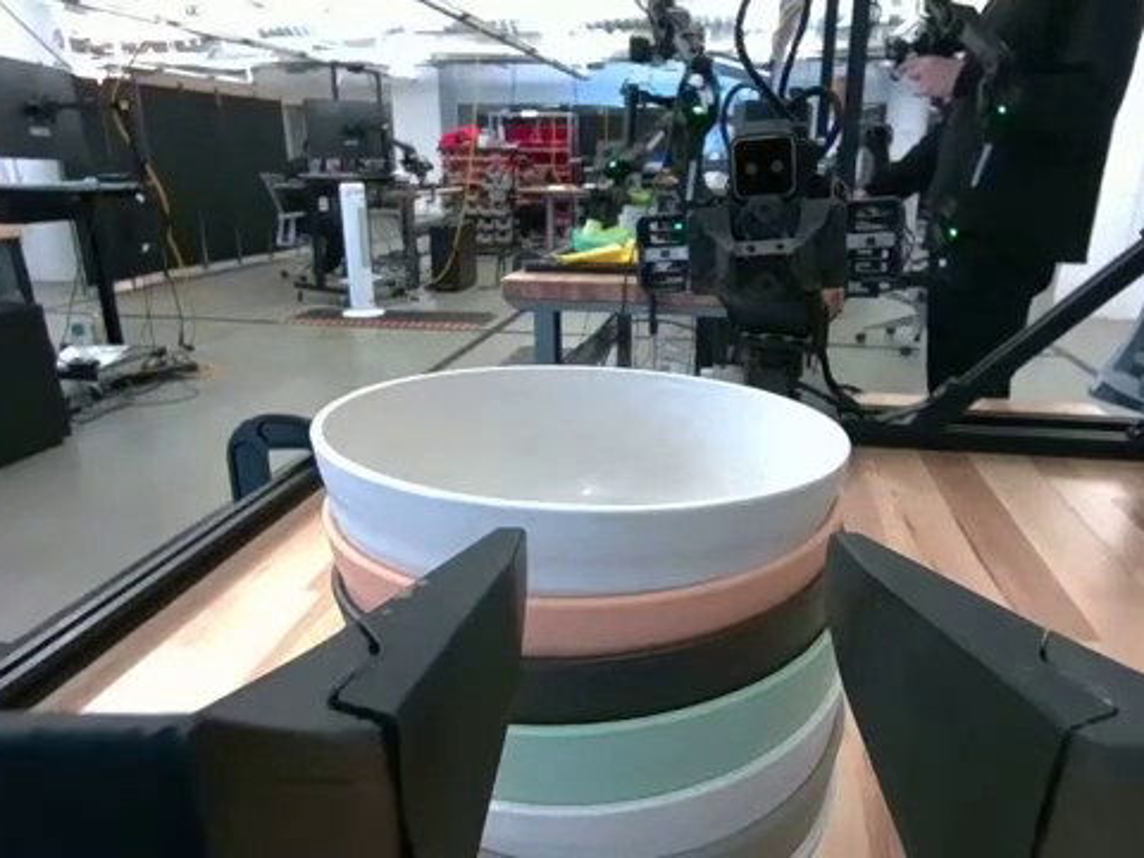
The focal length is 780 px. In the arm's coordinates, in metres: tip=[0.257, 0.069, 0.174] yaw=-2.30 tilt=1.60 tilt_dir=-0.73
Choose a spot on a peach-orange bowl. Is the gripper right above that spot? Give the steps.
Peach-orange bowl: pixel (575, 623)
Where the gripper would land: below the picture
Offset right in the picture ≈ -0.020 m
Offset up in the picture ≈ 0.060 m
Picture right, in the arm's axes = (cos(yaw), sin(yaw)) = (cos(-2.30), sin(-2.30)) = (-0.666, -0.746)
Picture up, in the arm's axes = (-sin(yaw), cos(yaw)) = (0.746, -0.666)
Move = offset right · picture right + offset up · picture up = -0.020 · (-0.666, -0.746) + 0.060 · (0.746, -0.666) = (0.058, -0.025) m
New position = tip + move = (0.257, 0.069) + (0.058, -0.025) = (0.315, 0.044) m
Distance to move = √(0.058² + (-0.025)²) = 0.063 m
Lined up (within 0.02 m)? 0.063 ≥ 0.02, so no
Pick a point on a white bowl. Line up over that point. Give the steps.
White bowl: pixel (658, 473)
Where the gripper would land: below the picture
Offset right in the picture ≈ 0.005 m
Offset up in the picture ≈ 0.177 m
Picture right, in the arm's axes = (cos(yaw), sin(yaw)) = (cos(-2.30), sin(-2.30)) = (-0.666, -0.746)
Picture up, in the arm's axes = (-sin(yaw), cos(yaw)) = (0.746, -0.666)
Move = offset right · picture right + offset up · picture up = 0.005 · (-0.666, -0.746) + 0.177 · (0.746, -0.666) = (0.129, -0.122) m
New position = tip + move = (0.257, 0.069) + (0.129, -0.122) = (0.386, -0.053) m
Distance to move = √(0.129² + (-0.122)²) = 0.178 m
Lined up already (within 0.02 m)? 0.178 ≥ 0.02, so no
